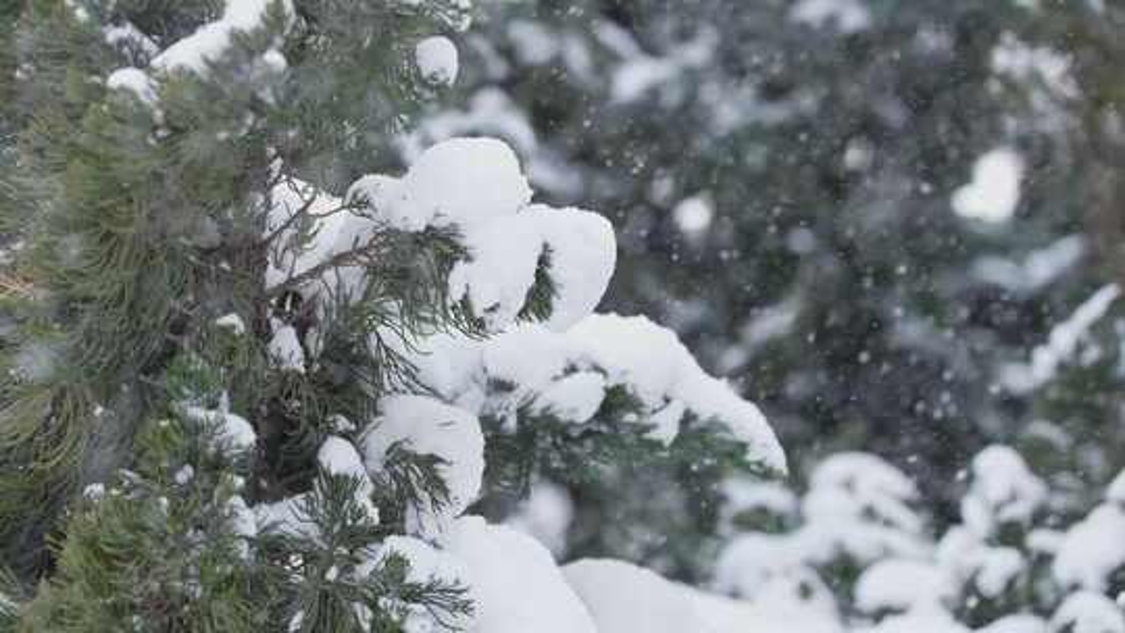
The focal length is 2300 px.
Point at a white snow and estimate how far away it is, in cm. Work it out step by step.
Location: (496, 230)
Opposite edges: (367, 175), (603, 292)
Apparent size = √((603 - 367)² + (292 - 175)²) = 263 px
Physical size ≈ 19.9 cm
Depth = focal length · physical size / apparent size = 2300 · 19.9 / 263 = 174.0 cm
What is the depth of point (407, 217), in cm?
174.2
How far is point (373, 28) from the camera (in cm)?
172.6
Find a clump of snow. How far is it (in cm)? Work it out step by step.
Location: (578, 373)
Opposite edges: (419, 348), (761, 415)
Apparent size = √((761 - 419)² + (415 - 348)²) = 349 px
Physical size ≈ 33.2 cm
Depth = focal length · physical size / apparent size = 2300 · 33.2 / 349 = 218.8 cm
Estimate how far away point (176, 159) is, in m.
1.60
